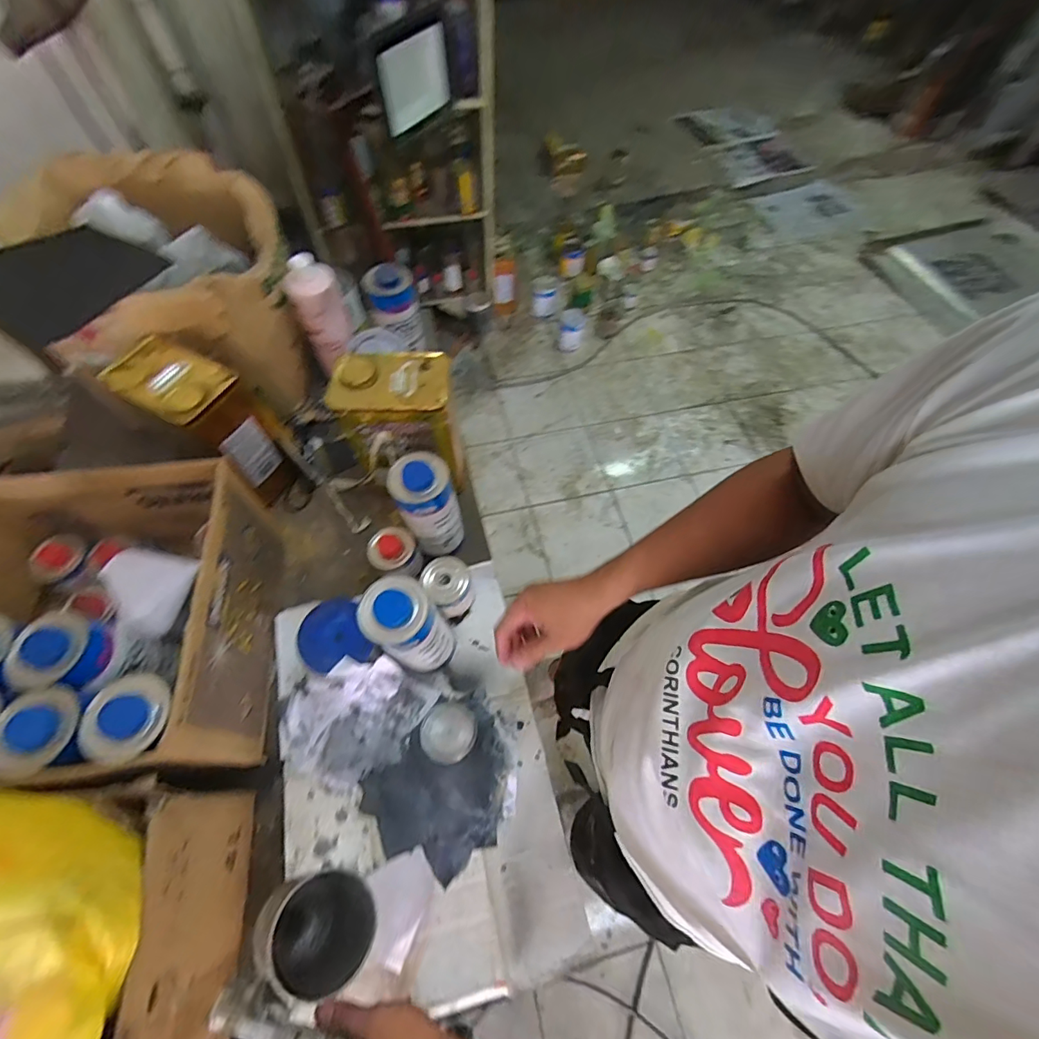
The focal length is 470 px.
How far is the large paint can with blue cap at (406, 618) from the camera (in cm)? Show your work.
Endpoints: (373, 583), (435, 670)
Physical size: about 14.0 cm
Apparent size = sqrt((435 - 373)^2 + (670 - 583)^2) = 107 px
Distance from the camera = focal length * physical size / apparent size = 470 * 14.0 / 107 = 61.5 cm
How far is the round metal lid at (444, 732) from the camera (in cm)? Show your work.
Endpoints: (448, 701), (448, 765)
Physical size: about 8.7 cm
Apparent size = 765 - 701 = 64 px
Distance from the camera = focal length * physical size / apparent size = 470 * 8.7 / 64 = 63.9 cm
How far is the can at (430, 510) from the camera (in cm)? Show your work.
Endpoints: (409, 453), (443, 556)
Physical size: about 16.5 cm
Apparent size = sqrt((443 - 409)^2 + (556 - 453)^2) = 108 px
Distance from the camera = focal length * physical size / apparent size = 470 * 16.5 / 108 = 71.8 cm
